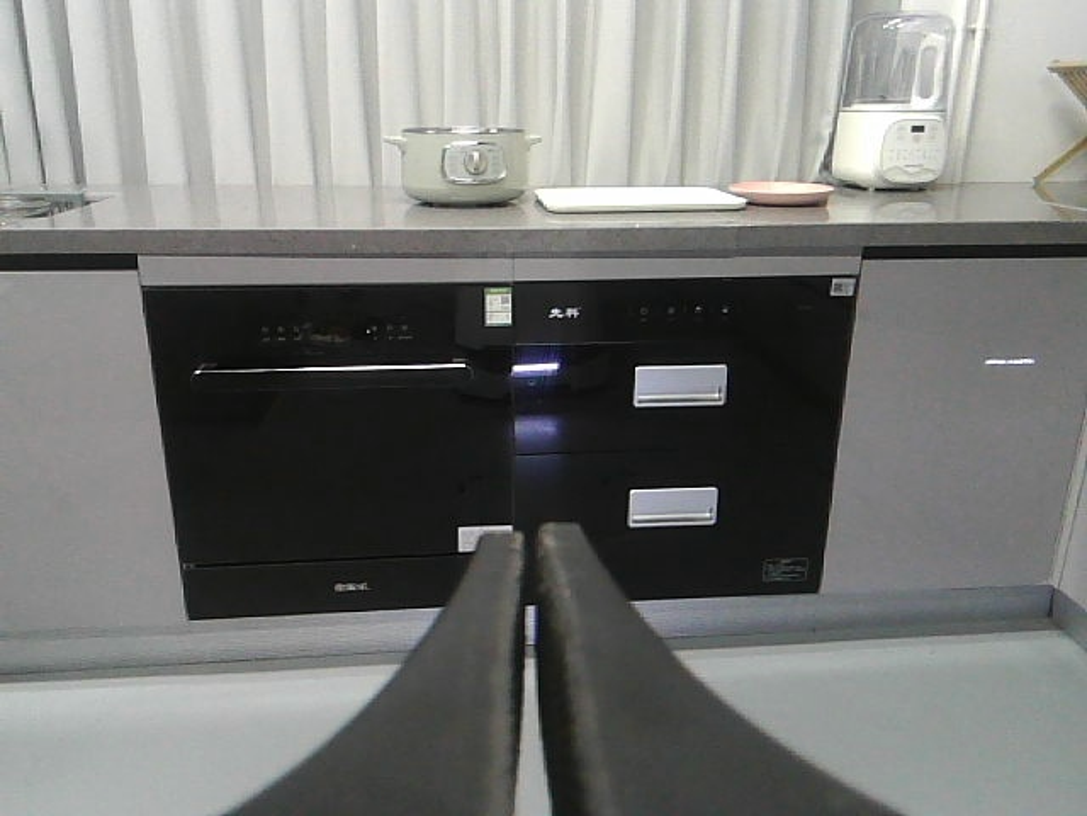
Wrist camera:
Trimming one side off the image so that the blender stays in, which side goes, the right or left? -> Left.
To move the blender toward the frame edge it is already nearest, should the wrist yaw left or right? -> Left.
